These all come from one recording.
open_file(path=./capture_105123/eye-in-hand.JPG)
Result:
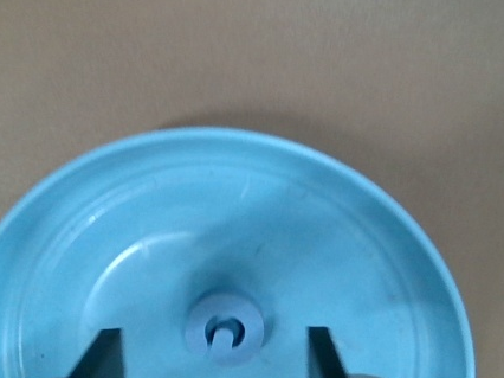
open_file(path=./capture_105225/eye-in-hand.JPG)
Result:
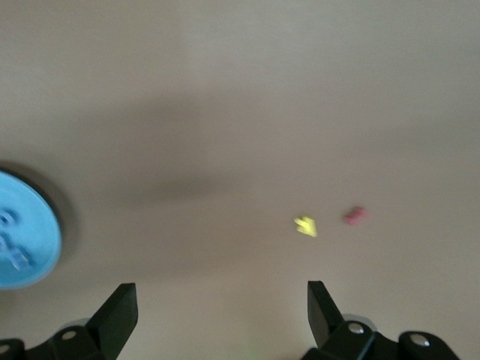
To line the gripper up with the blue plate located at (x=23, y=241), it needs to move 32 centimetres to the left.
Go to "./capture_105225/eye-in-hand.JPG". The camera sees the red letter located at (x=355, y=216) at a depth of 47 centimetres.
